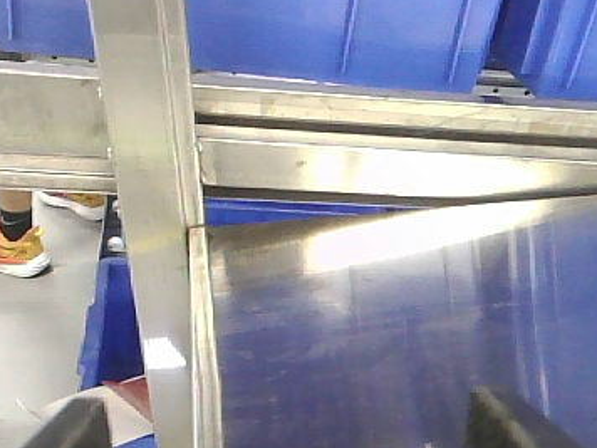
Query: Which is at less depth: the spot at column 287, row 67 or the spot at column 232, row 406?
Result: spot at column 232, row 406
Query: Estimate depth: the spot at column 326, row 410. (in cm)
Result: 46.3
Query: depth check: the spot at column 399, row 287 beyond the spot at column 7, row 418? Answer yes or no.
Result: no
